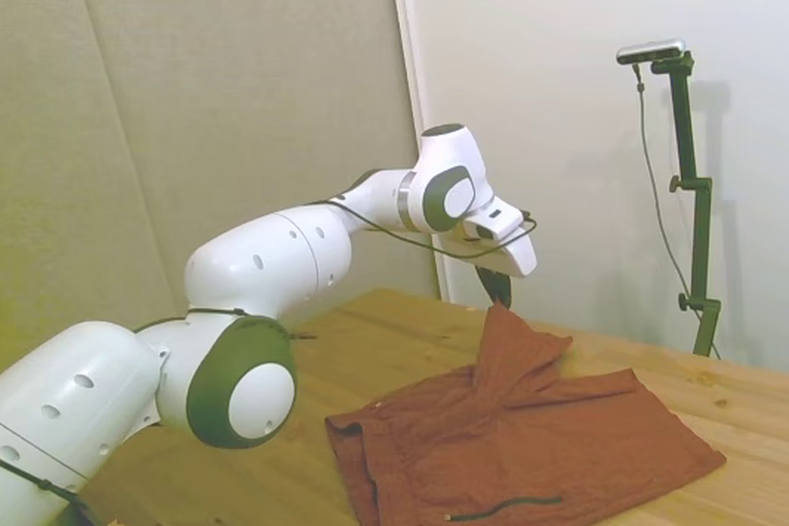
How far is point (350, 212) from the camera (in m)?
0.831
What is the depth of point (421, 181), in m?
0.816
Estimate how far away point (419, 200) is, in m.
0.807
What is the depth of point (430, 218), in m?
0.810
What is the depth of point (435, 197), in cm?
80.5
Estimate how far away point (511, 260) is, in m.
0.915
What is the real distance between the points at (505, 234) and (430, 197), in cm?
14.8
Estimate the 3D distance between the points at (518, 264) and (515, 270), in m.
0.022
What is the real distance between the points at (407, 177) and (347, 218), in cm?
10.5
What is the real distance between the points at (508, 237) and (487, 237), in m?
0.032
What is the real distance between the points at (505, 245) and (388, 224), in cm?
18.1
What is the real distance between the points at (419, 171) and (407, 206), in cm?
5.5
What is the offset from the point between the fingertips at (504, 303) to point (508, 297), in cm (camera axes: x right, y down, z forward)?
0.7, -1.3, -1.6
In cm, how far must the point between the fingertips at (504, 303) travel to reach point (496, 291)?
3.8
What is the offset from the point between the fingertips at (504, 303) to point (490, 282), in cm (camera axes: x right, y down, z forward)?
-2.5, -4.0, -2.8
